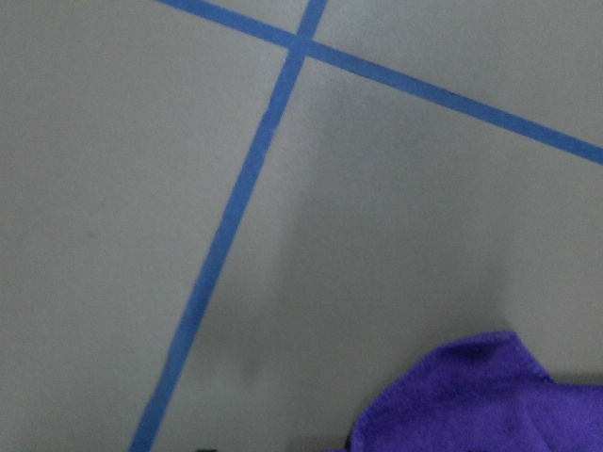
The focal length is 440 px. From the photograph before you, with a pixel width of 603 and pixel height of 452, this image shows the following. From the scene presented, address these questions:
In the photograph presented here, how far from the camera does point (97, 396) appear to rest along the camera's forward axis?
0.204 m

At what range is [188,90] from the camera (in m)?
0.224

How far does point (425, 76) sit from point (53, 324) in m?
0.227

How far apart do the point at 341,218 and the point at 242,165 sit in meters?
0.057

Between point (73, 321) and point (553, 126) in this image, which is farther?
point (553, 126)

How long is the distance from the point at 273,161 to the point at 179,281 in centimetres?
7.6

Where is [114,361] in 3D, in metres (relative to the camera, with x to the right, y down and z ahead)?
(-0.089, 0.065, 0.207)

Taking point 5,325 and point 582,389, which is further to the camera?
point 582,389

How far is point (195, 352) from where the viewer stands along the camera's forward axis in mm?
211

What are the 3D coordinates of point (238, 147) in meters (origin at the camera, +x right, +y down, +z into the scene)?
(-0.033, -0.040, 0.223)

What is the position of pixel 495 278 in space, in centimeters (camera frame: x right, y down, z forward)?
(10.3, 2.9, 23.3)

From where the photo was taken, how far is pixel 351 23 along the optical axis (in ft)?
0.777

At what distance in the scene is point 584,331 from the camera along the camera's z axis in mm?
235

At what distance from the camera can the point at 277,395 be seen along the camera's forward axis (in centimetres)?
21.3

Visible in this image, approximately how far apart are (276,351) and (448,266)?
10.1cm

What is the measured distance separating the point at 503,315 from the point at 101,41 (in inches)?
9.97

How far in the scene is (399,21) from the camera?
23.9cm

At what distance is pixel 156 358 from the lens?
8.21 inches

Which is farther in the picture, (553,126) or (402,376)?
(553,126)

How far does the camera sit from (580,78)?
0.811ft
